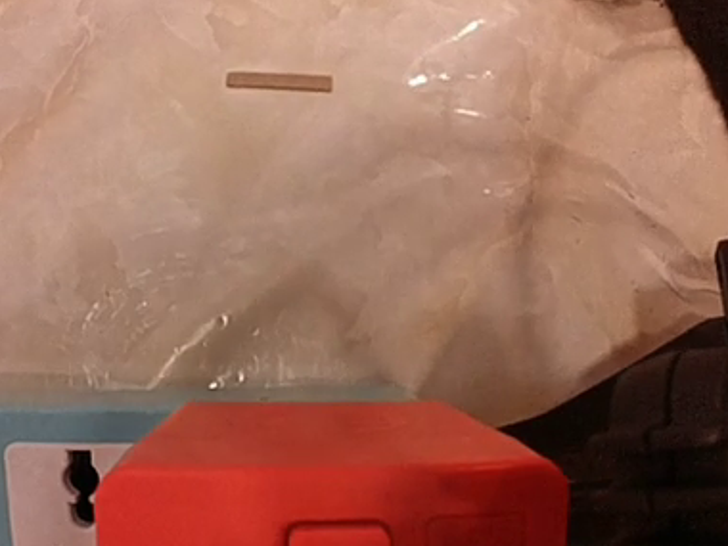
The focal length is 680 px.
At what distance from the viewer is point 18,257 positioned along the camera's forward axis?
6.88 inches

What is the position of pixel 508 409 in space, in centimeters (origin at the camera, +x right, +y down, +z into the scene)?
(4.0, 3.7, 18.0)

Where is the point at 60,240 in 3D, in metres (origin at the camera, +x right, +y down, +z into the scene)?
(-0.085, -0.010, 0.177)

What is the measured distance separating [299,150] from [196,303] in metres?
0.05

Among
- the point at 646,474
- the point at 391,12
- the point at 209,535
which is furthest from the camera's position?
the point at 391,12

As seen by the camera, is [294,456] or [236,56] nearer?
[294,456]

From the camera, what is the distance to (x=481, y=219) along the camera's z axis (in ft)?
0.62

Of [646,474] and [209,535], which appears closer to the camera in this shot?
[646,474]

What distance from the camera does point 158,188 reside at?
0.18 meters

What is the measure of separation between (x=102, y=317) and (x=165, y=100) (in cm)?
6.5

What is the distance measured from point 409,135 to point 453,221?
2.8 cm

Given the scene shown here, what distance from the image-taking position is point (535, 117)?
195mm

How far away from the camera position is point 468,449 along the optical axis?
0.279 ft

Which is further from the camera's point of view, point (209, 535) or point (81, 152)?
point (81, 152)

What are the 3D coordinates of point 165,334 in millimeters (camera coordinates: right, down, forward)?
(-53, 16, 175)

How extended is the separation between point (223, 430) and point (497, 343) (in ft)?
0.33

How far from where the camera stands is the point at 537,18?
201mm

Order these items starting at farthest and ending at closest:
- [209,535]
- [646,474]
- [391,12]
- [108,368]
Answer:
1. [391,12]
2. [108,368]
3. [209,535]
4. [646,474]

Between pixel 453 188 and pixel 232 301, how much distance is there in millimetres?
68

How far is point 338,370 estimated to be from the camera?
17.8cm

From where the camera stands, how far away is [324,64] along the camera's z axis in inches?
7.54

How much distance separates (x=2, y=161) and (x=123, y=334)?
0.07 meters

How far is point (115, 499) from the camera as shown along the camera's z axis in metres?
0.07
